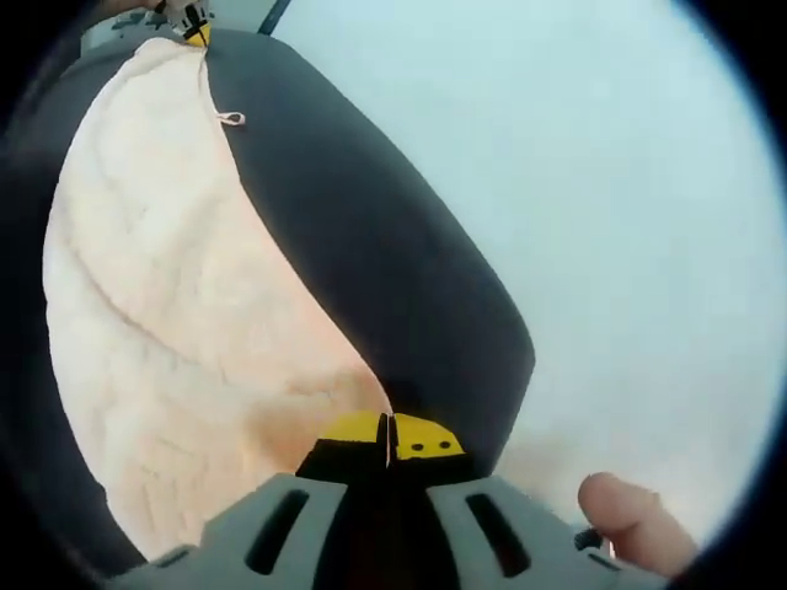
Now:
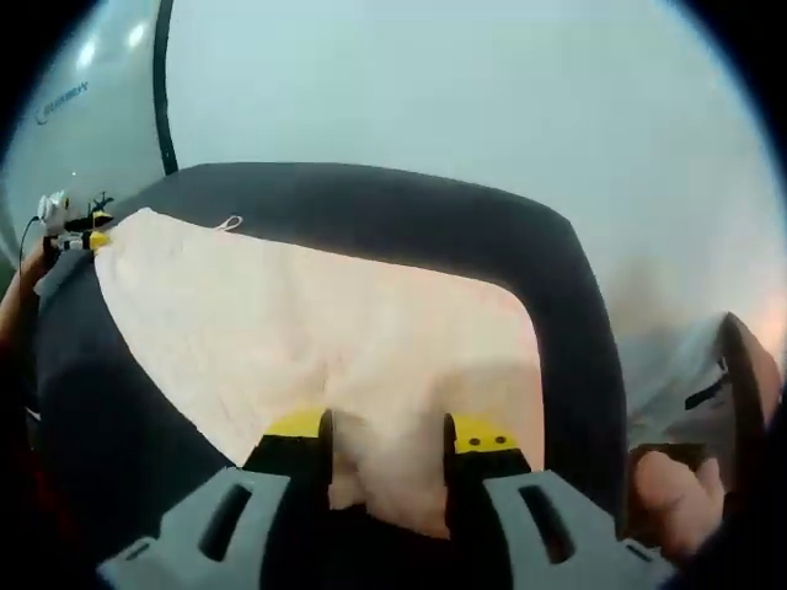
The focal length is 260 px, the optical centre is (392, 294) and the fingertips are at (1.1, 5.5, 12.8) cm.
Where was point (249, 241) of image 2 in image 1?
[222, 149]
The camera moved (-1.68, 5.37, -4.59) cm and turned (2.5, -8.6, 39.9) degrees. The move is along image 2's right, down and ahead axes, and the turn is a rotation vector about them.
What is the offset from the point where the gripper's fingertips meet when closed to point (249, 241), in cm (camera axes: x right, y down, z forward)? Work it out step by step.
Match in image 1: (222, 149)
Lens distortion: too large to triangulate
Depth ≈ 23.5 cm
Right of the camera ≈ -14.8 cm
Down from the camera ≈ -5.5 cm
Offset = (right, down, depth) - fingertips = (-14.8, -5.5, 23.5) - (1.1, 5.5, 12.8) = (-15.9, -11.0, 10.7) cm
Between the fingers? no
